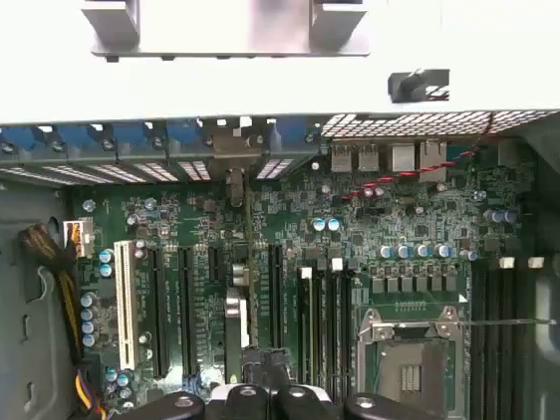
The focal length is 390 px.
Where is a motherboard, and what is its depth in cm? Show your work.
Location: (202, 274)
Endpoints: (80, 279), (470, 285)
Apparent size = √((470 - 80)² + (285 - 279)²) = 390 px
True size ≈ 27.5 cm
Distance from the camera = focal length · true size / apparent size = 390 · 27.5 / 390 = 27.5 cm
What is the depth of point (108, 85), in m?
0.116
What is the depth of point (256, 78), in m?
0.118
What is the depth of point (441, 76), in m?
0.120
